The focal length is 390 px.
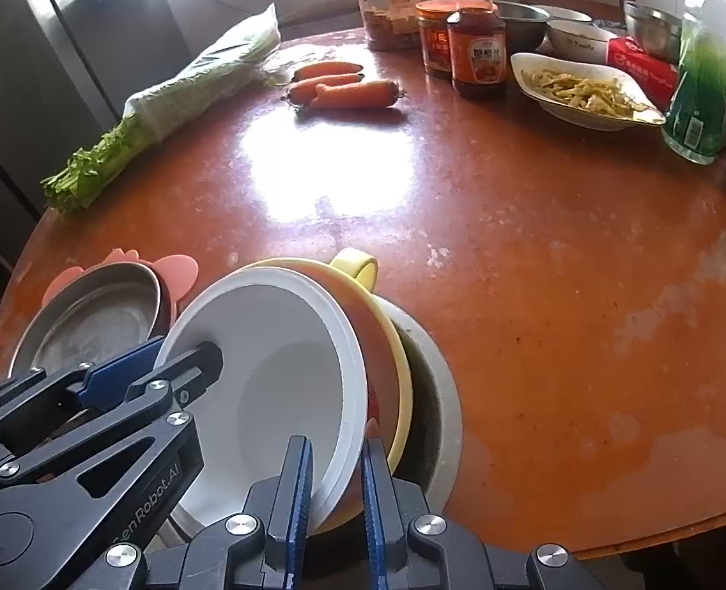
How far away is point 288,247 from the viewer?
282 mm

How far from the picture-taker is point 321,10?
3.592ft

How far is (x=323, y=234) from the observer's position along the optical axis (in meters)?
0.284

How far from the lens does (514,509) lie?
6.08 inches

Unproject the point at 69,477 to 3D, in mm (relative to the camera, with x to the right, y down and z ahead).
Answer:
(-72, 42, 68)

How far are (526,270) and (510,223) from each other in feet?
0.146

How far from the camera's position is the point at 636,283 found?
0.218 meters

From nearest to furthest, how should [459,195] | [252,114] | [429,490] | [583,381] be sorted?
[429,490] < [583,381] < [459,195] < [252,114]

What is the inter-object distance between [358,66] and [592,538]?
1.796ft

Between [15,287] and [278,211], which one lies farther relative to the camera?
[15,287]

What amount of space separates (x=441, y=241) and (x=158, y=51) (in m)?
1.291

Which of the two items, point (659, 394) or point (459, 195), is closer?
point (659, 394)

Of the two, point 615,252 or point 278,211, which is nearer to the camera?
point 615,252

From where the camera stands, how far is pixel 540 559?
2.39 inches

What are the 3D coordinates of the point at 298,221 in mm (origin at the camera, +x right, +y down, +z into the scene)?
(-49, -57, 298)

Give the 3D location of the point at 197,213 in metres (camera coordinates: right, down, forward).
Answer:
(-0.149, -0.078, 0.334)

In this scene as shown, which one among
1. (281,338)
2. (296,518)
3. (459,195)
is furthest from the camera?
(459,195)

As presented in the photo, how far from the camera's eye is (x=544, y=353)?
0.200 metres

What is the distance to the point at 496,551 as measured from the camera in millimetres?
68

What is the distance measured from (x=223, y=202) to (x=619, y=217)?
13.10 inches

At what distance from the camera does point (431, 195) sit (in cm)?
29.3

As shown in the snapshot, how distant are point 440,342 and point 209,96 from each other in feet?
1.568

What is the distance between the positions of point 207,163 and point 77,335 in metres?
0.238
